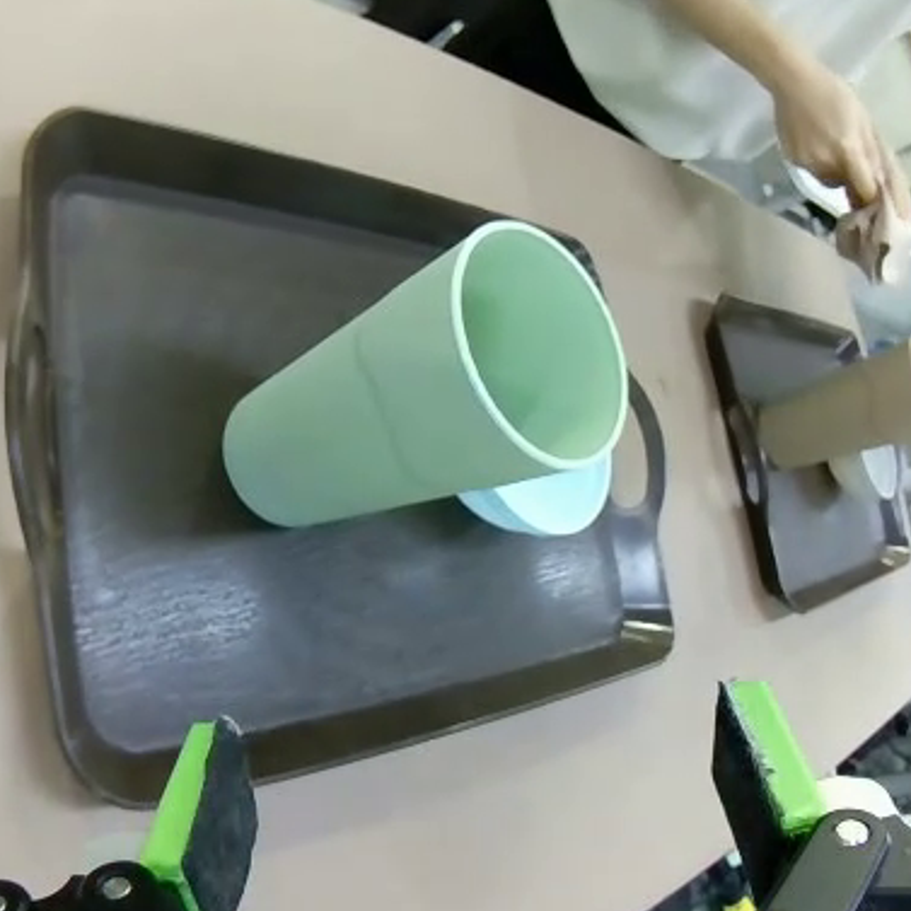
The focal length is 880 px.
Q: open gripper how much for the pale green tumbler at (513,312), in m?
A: 0.071 m
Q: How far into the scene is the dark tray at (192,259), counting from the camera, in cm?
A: 39.0 cm
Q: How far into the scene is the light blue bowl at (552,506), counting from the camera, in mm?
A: 430 mm
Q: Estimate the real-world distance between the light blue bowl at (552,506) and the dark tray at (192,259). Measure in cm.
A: 21.0 cm
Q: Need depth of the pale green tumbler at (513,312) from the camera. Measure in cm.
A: 33.0 cm
